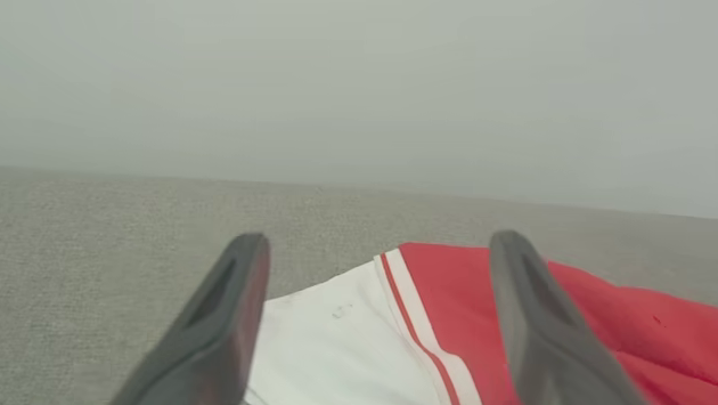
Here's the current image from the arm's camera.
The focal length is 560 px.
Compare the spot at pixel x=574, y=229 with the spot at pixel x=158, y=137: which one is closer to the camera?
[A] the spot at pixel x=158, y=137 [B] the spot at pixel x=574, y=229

B

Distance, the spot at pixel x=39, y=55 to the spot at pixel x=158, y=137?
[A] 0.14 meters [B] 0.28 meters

A

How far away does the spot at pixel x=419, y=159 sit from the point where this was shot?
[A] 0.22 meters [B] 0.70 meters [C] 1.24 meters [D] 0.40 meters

B

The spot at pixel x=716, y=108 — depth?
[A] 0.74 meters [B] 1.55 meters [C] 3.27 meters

A

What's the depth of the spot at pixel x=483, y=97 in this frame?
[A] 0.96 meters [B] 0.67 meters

B

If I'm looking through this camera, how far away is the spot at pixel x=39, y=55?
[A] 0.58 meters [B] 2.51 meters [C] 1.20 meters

A

